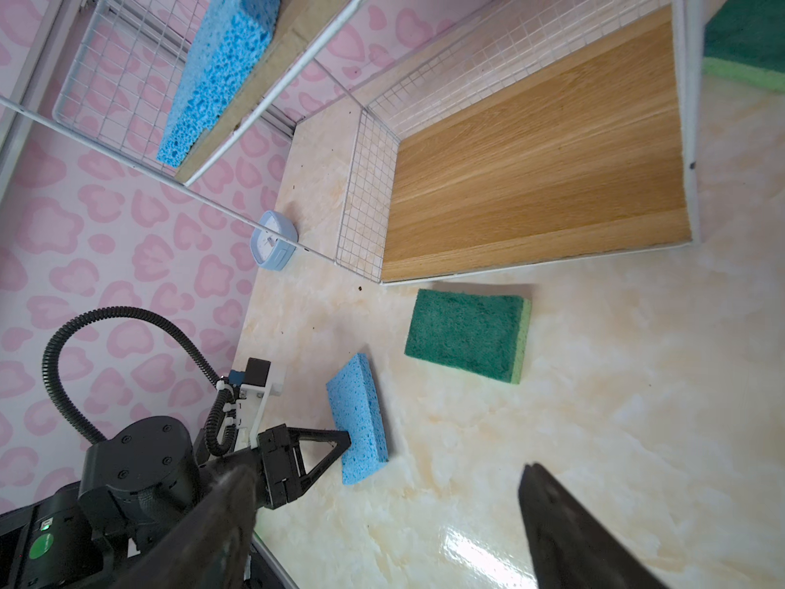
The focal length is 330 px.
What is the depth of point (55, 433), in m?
0.565
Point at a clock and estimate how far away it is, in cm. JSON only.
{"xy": [272, 252], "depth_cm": 59.4}
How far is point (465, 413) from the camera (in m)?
0.311
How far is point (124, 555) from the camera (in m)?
0.270
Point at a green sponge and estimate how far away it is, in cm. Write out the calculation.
Location: (468, 332)
Opposite edges: (411, 318), (525, 342)
Apparent span = sqrt((525 - 411)^2 + (342 - 318)^2) = 116 px
True span ≈ 11.6 cm
Distance = focal length * true span / apparent span = 330 * 11.6 / 116 = 33.0 cm
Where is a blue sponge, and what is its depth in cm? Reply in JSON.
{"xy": [353, 399], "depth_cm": 39.2}
